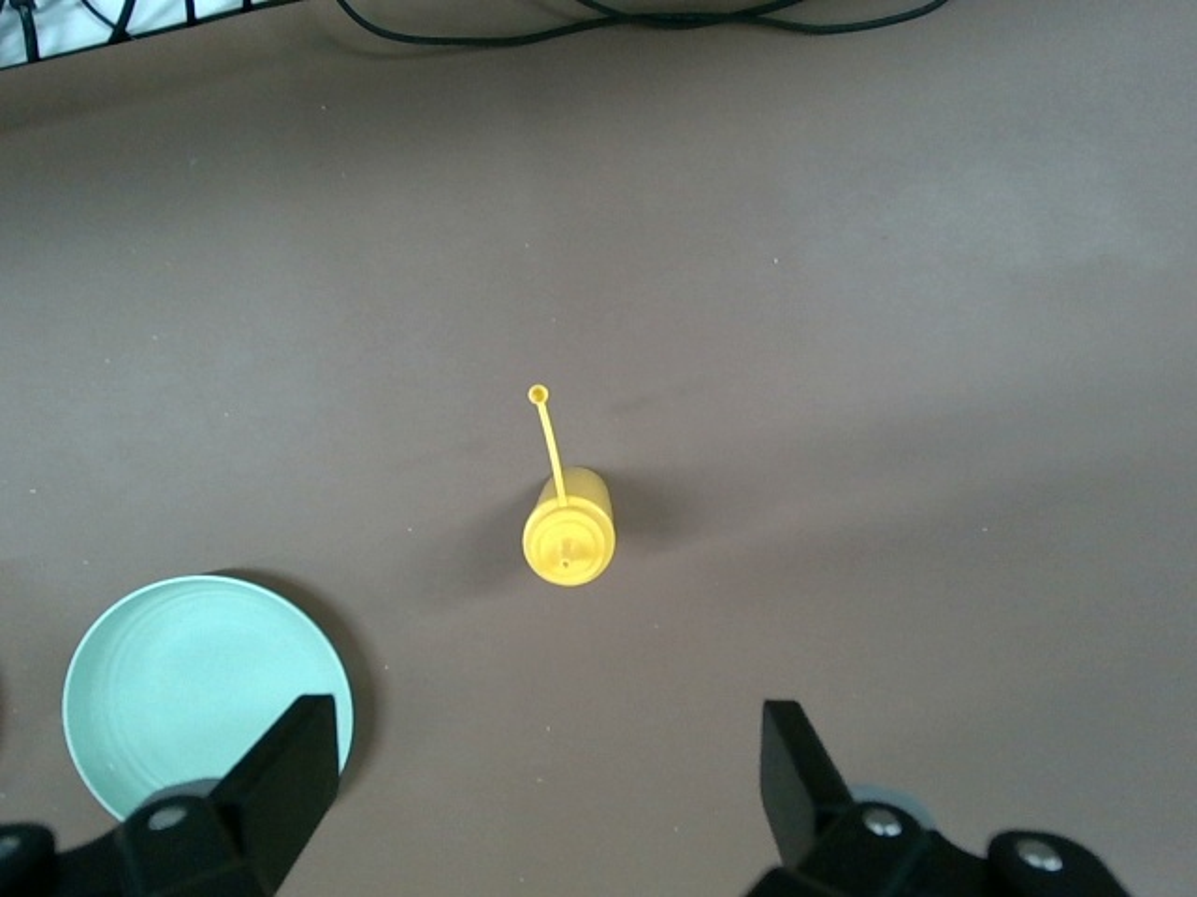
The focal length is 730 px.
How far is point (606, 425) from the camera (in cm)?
51.1
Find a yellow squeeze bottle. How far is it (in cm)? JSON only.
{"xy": [571, 524], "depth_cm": 36.4}
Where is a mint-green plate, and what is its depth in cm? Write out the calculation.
Location: (189, 668)
Opposite edges: (65, 718), (336, 654)
Span in the image = sqrt((336 - 65)^2 + (718 - 654)^2) = 278 px
Real span ≈ 19.2 cm
Distance from the camera = focal length * real span / span in the image = 730 * 19.2 / 278 = 50.4 cm
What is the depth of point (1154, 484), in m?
0.520
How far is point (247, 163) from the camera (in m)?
0.493
